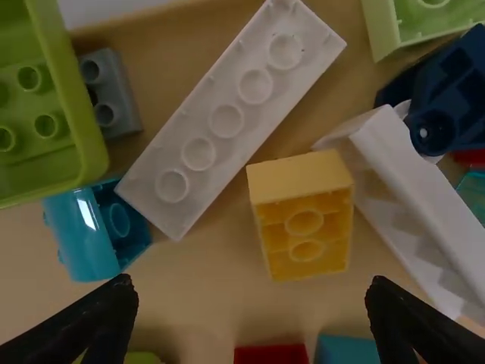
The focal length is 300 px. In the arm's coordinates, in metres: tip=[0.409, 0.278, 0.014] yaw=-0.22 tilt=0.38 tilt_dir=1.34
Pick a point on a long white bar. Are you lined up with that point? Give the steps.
Long white bar: pixel (232, 117)
Going straight down, the gripper lands at: (250, 258)
Offset right in the picture ≈ -0.007 m
Offset up in the picture ≈ 0.058 m
Picture right, in the arm's axes = (cos(yaw), sin(yaw)) = (cos(-0.22), sin(-0.22)) = (0.976, -0.218)
Picture up, in the arm's axes = (-sin(yaw), cos(yaw)) = (0.218, 0.976)
Move = offset right × picture right + offset up × picture up = -0.007 × (0.976, -0.218) + 0.058 × (0.218, 0.976) = (0.006, 0.058) m
Target = tip + move = (0.409, 0.278) + (0.006, 0.058) = (0.415, 0.336) m
Length of the move = √(0.006² + 0.058²) = 0.058 m
Lined up (within 0.02 m)? 0.058 ≥ 0.02, so no
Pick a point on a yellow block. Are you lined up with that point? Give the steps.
Yellow block: pixel (305, 234)
Going straight down, the gripper lands at: (250, 258)
Offset right in the picture ≈ 0.019 m
Offset up in the picture ≈ 0.017 m
Picture right, in the arm's axes = (cos(yaw), sin(yaw)) = (cos(-0.22), sin(-0.22)) = (0.976, -0.218)
Picture up, in the arm's axes = (-sin(yaw), cos(yaw)) = (0.218, 0.976)
Move = offset right × picture right + offset up × picture up = 0.019 × (0.976, -0.218) + 0.017 × (0.218, 0.976) = (0.022, 0.012) m
Target = tip + move = (0.409, 0.278) + (0.022, 0.012) = (0.431, 0.290) m
Length of the move = √(0.022² + 0.012²) = 0.025 m
Lined up (within 0.02 m)? 0.025 ≥ 0.02, so no
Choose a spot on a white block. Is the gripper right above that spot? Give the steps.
White block: pixel (417, 202)
Going straight down, the gripper lands at: (250, 258)
Offset right in the picture ≈ 0.047 m
Offset up in the picture ≈ 0.030 m
Picture right, in the arm's axes = (cos(yaw), sin(yaw)) = (cos(-0.22), sin(-0.22)) = (0.976, -0.218)
Picture up, in the arm's axes = (-sin(yaw), cos(yaw)) = (0.218, 0.976)
Move = offset right × picture right + offset up × picture up = 0.047 × (0.976, -0.218) + 0.030 × (0.218, 0.976) = (0.052, 0.019) m
Target = tip + move = (0.409, 0.278) + (0.052, 0.019) = (0.461, 0.297) m
Length of the move = √(0.052² + 0.019²) = 0.055 m
Lined up (within 0.02 m)? 0.055 ≥ 0.02, so no
